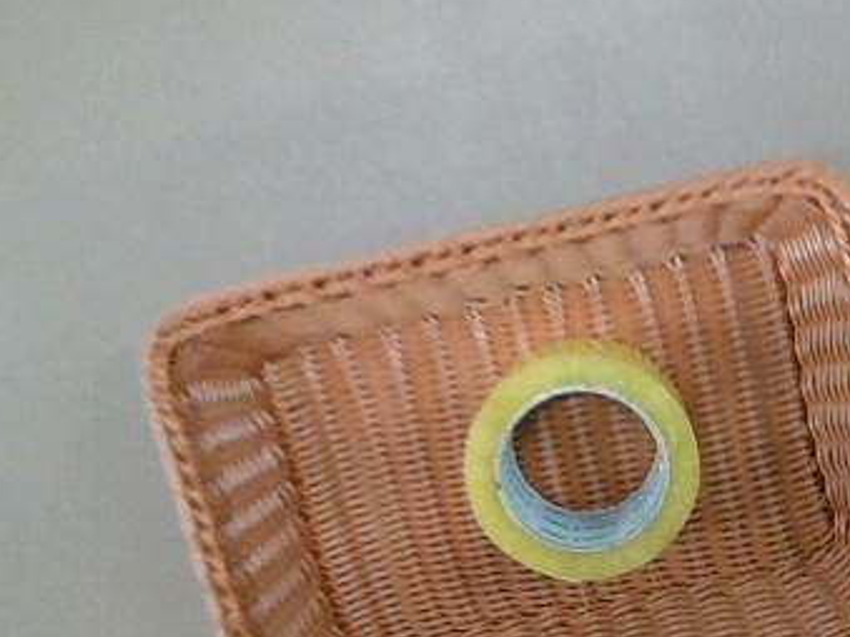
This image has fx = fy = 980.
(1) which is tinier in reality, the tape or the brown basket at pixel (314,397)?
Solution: the tape
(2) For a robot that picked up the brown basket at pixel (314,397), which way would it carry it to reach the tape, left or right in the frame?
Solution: right
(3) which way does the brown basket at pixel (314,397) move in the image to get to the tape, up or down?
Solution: down
